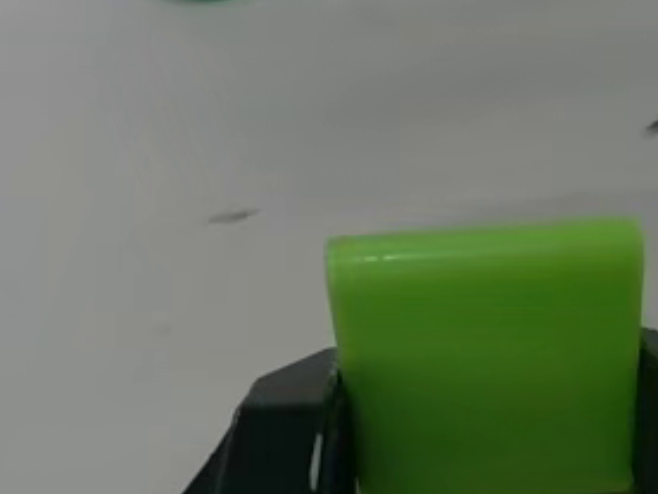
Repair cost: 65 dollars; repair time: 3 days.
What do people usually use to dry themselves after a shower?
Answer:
A towel
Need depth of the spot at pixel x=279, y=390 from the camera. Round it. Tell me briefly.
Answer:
Around 3 in.
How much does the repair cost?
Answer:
The repair costs 65 dollars.
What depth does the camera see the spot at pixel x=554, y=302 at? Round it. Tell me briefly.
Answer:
That's 3 in.
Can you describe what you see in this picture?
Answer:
A smooth, bright piece with a rounded top edge sits between dark parts in the foreground, above a pale surface with a few dark marks.
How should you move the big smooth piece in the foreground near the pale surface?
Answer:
Move it slowly and gently so that it doesn't scrape the surface.
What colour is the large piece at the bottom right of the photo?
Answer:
Bright green
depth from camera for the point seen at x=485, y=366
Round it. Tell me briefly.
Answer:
Roughly 3 in.
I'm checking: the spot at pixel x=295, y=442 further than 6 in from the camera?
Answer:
Nope
